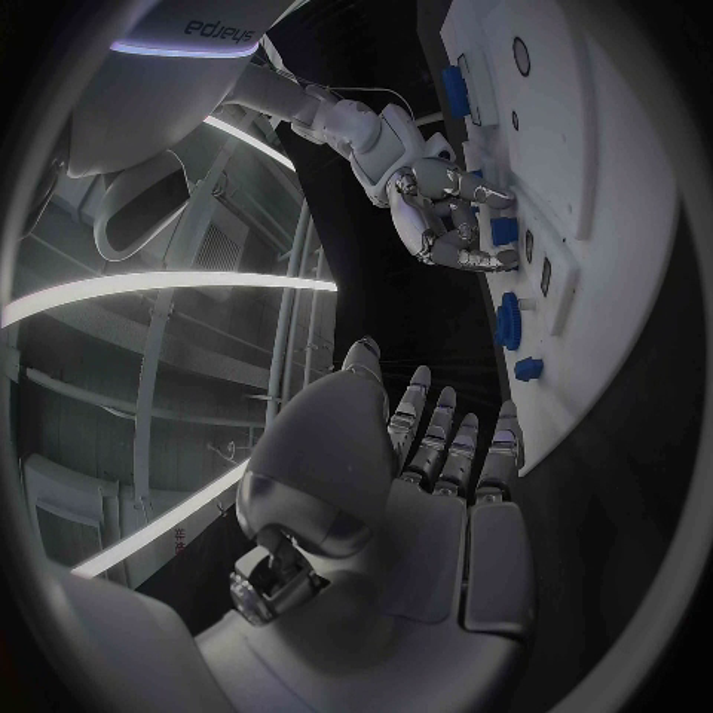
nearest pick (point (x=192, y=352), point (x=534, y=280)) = point (x=534, y=280)
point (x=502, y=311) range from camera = 0.2 m
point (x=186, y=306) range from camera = 1.8 m
